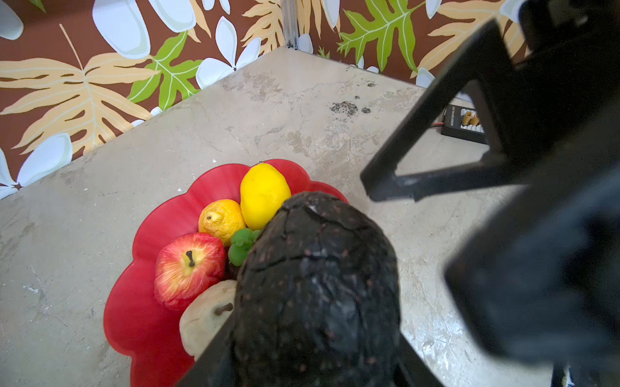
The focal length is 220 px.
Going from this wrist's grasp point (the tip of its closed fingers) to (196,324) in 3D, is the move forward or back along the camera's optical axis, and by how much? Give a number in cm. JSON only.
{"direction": "forward", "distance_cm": 7.3}

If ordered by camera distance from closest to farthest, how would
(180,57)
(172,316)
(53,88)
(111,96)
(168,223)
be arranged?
(172,316)
(168,223)
(53,88)
(111,96)
(180,57)

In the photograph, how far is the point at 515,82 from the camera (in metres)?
0.087

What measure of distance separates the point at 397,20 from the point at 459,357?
0.599m

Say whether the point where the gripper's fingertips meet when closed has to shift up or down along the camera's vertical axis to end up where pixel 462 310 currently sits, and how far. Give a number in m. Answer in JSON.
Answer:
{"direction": "up", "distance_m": 0.023}

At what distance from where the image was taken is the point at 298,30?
27.34 inches

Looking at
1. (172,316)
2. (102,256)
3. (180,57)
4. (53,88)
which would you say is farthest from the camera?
(180,57)

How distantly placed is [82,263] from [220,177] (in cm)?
20.6

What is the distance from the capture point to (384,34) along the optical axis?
53.6 centimetres

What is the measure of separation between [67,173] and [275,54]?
54.2 centimetres

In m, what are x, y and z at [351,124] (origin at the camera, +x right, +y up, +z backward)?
(0.082, 0.120, -0.420)

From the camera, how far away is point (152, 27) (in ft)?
1.457

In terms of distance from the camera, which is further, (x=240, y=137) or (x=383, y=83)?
(x=383, y=83)

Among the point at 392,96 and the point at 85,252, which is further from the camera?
the point at 392,96

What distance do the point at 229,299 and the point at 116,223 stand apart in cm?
26.9

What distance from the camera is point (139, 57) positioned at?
0.449 meters

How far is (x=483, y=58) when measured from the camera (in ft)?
0.281

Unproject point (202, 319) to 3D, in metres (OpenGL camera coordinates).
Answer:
(-0.081, -0.092, -0.166)

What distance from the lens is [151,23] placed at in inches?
17.29

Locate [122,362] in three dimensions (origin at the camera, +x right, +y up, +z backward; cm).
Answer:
(-18.9, -16.2, -22.0)

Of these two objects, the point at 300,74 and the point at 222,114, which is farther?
the point at 300,74

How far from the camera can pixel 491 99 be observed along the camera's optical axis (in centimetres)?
8.9

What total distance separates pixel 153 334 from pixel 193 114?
406 millimetres

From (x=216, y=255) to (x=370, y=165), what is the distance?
0.189 meters

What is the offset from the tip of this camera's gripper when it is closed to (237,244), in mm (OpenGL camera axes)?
(-71, 0, -126)

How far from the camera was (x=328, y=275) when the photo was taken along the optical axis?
5.6 cm

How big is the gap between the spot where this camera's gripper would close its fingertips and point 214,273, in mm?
152
